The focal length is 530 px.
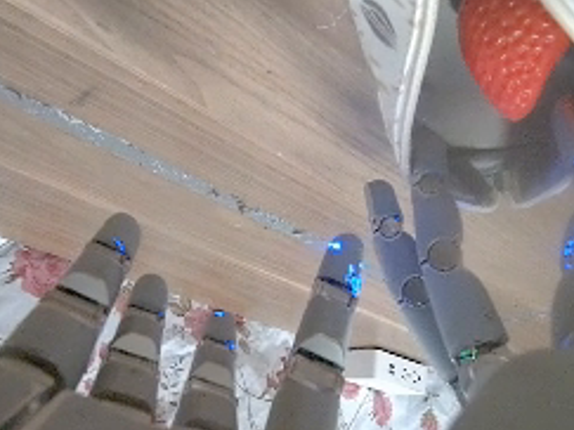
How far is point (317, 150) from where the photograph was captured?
1.081ft

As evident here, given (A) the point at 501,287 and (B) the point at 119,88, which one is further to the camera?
(A) the point at 501,287

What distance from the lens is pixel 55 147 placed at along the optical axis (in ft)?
1.18

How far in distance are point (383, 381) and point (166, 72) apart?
0.64 metres

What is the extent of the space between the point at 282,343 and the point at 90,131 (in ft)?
1.55

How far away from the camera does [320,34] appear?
24.9 cm

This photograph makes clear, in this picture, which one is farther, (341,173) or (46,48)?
(341,173)

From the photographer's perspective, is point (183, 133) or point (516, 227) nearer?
point (183, 133)

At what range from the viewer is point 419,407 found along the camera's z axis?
913 millimetres

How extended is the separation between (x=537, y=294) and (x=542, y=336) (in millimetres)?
158

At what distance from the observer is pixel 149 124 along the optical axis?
0.32 m

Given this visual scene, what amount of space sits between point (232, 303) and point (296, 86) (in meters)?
0.41

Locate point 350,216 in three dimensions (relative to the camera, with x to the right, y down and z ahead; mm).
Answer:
(47, 3, 403)

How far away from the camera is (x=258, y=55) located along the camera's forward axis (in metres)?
0.26

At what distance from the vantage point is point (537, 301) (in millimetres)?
520

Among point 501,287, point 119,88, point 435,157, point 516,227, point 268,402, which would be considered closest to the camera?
point 435,157

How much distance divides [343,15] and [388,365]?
2.113 feet

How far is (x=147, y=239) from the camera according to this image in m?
0.49

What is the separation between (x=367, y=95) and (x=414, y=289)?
98 millimetres

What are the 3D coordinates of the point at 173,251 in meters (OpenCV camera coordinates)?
(-0.112, 0.035, 0.513)

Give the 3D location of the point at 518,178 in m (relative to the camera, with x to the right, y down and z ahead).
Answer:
(0.121, -0.016, 0.292)

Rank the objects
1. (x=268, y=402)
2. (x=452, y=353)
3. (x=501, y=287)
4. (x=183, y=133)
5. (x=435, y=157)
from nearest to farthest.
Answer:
(x=452, y=353), (x=435, y=157), (x=183, y=133), (x=501, y=287), (x=268, y=402)

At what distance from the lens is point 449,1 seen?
225 millimetres
